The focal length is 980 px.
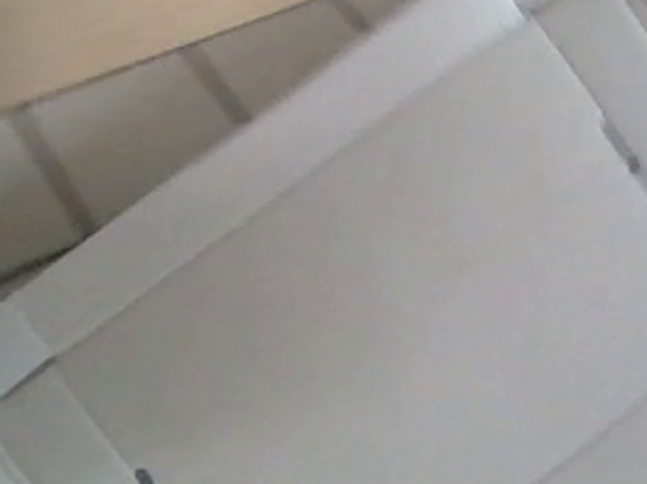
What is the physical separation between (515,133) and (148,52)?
27.8 centimetres

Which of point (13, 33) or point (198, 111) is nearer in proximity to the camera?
point (13, 33)

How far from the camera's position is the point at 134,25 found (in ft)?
1.70

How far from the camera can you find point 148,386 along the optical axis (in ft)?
1.04

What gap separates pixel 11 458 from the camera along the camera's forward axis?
311 mm

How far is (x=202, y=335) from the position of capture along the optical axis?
31.7 centimetres

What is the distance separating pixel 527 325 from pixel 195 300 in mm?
110

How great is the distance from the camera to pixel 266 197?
1.035 feet

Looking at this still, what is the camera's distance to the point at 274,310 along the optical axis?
31.9 cm

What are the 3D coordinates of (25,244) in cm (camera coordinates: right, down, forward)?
(-13.9, 0.1, 46.4)

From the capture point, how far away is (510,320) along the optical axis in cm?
32.7

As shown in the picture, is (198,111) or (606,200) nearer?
(606,200)

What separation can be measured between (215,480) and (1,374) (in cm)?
7.5

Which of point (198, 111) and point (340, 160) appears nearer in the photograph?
point (340, 160)

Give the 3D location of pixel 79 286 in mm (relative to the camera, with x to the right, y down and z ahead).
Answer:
(-76, 13, 310)

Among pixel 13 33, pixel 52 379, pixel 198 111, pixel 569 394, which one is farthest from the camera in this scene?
pixel 198 111

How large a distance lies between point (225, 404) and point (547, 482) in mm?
113

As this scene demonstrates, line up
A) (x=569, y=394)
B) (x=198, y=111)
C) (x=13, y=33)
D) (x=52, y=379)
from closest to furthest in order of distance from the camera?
(x=52, y=379), (x=569, y=394), (x=13, y=33), (x=198, y=111)

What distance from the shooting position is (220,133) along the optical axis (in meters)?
0.51

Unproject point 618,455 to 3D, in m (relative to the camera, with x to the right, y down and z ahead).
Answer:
(0.102, 0.073, 0.336)

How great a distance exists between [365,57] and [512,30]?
0.05 m

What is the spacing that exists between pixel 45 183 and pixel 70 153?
22 millimetres

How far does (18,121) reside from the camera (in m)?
0.51
